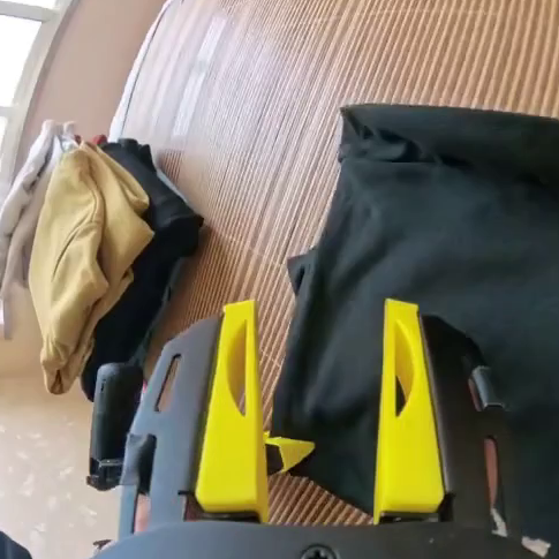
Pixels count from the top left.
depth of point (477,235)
17.6 cm
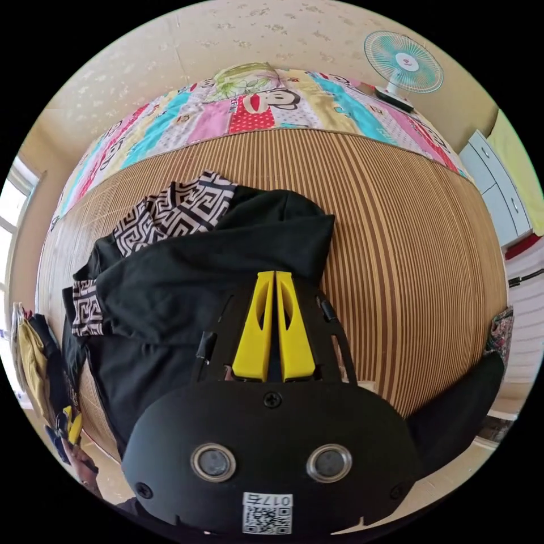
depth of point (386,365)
17.5 cm
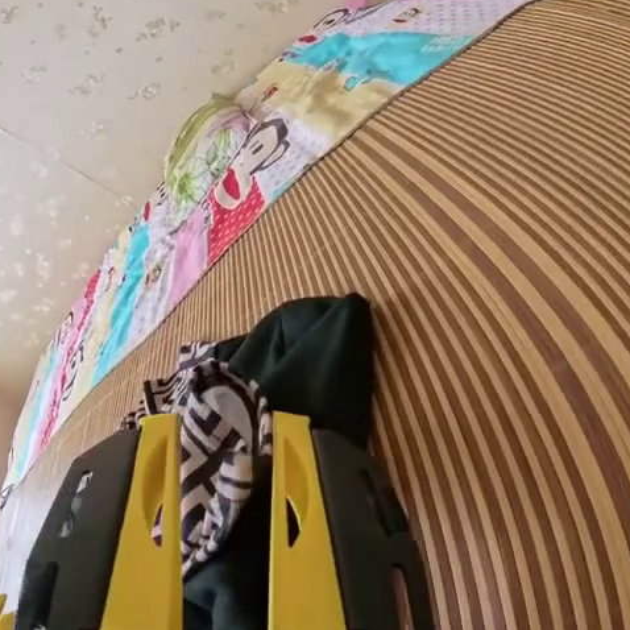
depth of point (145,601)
4.8 cm
